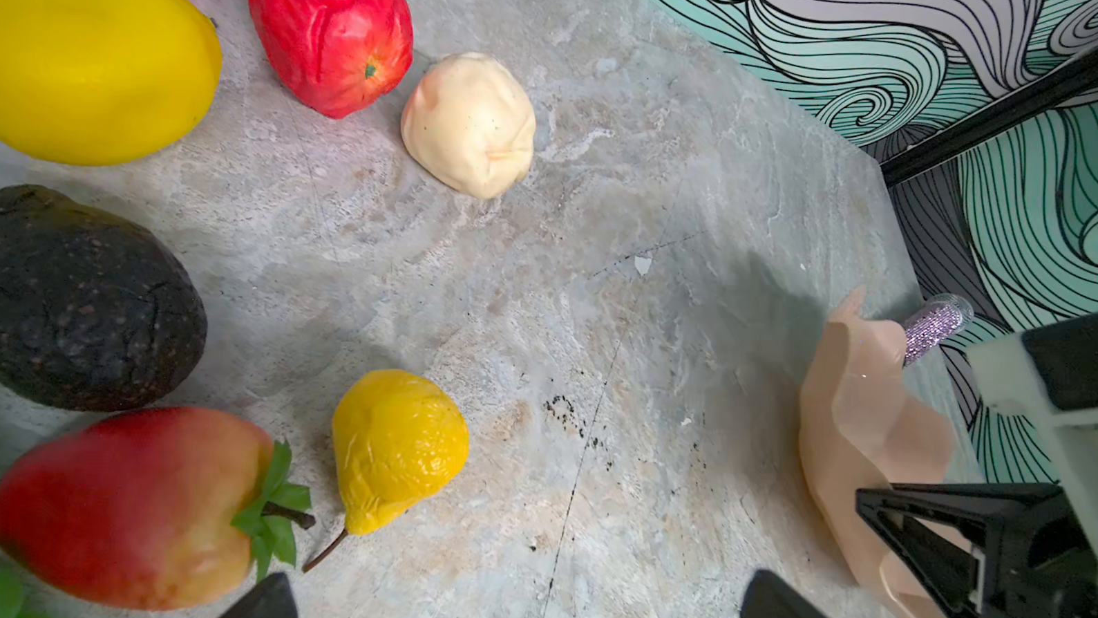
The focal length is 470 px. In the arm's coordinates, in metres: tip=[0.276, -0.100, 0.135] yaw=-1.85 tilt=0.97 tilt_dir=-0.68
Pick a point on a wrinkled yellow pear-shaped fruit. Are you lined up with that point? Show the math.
Wrinkled yellow pear-shaped fruit: at (396, 448)
Going straight down, the gripper lands at: (362, 564)
Gap right in the picture ~ -0.004 m
Gap up in the picture ~ 0.038 m
Picture right, in the arm's axes = (cos(yaw), sin(yaw)) = (cos(-1.85), sin(-1.85)) = (-0.276, -0.961)
Picture up, in the arm's axes = (-sin(yaw), cos(yaw)) = (0.961, -0.276)
Move = gap right * picture right + gap up * picture up = -0.004 * (-0.276, -0.961) + 0.038 * (0.961, -0.276) = (0.038, -0.007) m
Goal = tip + move = (0.276, -0.100) + (0.038, -0.007) = (0.314, -0.107) m
Distance to move = sqrt(0.038**2 + (-0.007)**2) = 0.039 m
Lined up (within 0.02 m)? 0.039 >= 0.02, so no
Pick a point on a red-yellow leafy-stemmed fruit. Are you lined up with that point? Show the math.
Red-yellow leafy-stemmed fruit: at (130, 508)
Going straight down, the gripper lands at: (362, 564)
Gap right in the picture ~ -0.077 m
Gap up in the picture ~ 0.018 m
Picture right, in the arm's axes = (cos(yaw), sin(yaw)) = (cos(-1.85), sin(-1.85)) = (-0.276, -0.961)
Picture up, in the arm's axes = (-sin(yaw), cos(yaw)) = (0.961, -0.276)
Move = gap right * picture right + gap up * picture up = -0.077 * (-0.276, -0.961) + 0.018 * (0.961, -0.276) = (0.039, 0.069) m
Goal = tip + move = (0.276, -0.100) + (0.039, 0.069) = (0.315, -0.031) m
Distance to move = sqrt(0.039**2 + 0.069**2) = 0.079 m
Lined up (within 0.02 m)? 0.079 >= 0.02, so no
